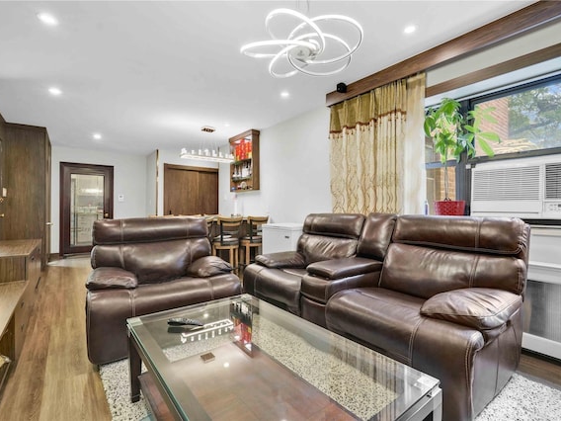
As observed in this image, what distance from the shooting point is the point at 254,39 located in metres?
2.56

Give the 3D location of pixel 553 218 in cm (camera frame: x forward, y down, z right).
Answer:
(229, 7, 217)

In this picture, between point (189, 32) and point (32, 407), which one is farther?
point (189, 32)

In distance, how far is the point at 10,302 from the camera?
6.19 feet

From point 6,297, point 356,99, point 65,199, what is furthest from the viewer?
point 65,199

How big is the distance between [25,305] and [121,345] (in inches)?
43.0

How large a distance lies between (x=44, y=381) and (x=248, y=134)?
15.3 feet

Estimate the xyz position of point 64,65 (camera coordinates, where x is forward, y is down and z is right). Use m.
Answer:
(2.92, -1.50, -2.23)

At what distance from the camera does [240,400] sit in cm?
117

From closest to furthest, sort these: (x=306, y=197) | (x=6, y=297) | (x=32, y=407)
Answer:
(x=32, y=407)
(x=6, y=297)
(x=306, y=197)

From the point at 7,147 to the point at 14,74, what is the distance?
2.36 meters

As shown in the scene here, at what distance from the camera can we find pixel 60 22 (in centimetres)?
224

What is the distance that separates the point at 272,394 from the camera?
47.9 inches

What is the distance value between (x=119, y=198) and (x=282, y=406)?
24.5 ft

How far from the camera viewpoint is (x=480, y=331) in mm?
1380

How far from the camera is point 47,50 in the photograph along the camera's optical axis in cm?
264

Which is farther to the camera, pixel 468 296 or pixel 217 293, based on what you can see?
pixel 217 293

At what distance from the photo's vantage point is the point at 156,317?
1.79 meters

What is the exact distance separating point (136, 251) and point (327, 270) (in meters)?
1.70

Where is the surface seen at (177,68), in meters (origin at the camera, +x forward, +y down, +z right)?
(3.04, -1.52, -1.11)

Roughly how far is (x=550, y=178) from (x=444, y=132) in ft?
2.83

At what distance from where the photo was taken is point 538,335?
215 cm

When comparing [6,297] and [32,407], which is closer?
[32,407]
